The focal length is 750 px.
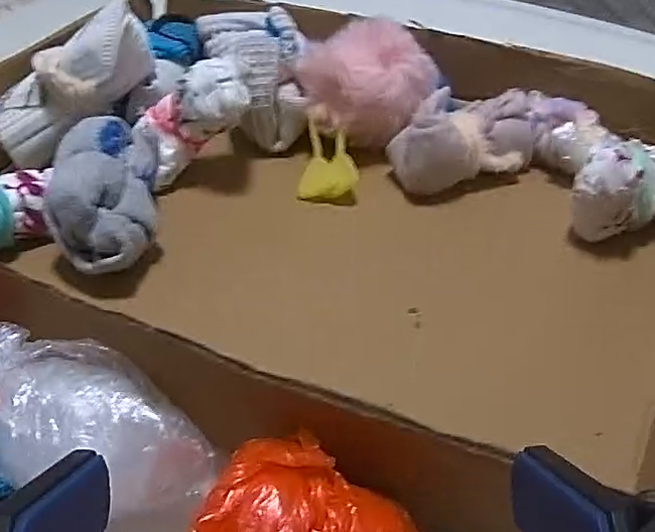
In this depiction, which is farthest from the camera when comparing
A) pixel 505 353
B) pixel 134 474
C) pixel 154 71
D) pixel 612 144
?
pixel 154 71

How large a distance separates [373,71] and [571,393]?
0.160m

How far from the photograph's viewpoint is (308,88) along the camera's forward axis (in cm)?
32.5

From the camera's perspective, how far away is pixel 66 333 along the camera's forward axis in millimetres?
210

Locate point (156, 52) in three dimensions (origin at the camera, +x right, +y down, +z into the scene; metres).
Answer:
(-0.081, -0.102, 0.341)

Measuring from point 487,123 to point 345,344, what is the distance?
0.123m

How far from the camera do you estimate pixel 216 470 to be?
0.181 metres

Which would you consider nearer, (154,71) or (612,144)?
(612,144)

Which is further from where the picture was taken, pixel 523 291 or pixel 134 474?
pixel 523 291

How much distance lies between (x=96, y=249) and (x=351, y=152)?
0.132 m

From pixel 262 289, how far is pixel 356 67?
110 millimetres

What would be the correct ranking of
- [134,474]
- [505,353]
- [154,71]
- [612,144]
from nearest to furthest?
[134,474] < [505,353] < [612,144] < [154,71]

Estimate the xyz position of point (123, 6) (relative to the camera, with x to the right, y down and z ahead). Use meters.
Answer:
(-0.085, -0.109, 0.293)

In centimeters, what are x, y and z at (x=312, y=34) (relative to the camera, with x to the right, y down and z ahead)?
(-0.7, -12.1, 37.9)

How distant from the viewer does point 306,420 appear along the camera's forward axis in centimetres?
17.9

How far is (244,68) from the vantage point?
1.012 feet

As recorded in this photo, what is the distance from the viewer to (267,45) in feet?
1.039

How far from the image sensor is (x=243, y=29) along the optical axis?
35.1 cm

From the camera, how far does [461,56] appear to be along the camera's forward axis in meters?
0.350

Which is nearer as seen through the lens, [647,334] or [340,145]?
[647,334]

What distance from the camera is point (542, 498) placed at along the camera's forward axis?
11.4 cm

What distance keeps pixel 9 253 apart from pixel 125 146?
0.211ft
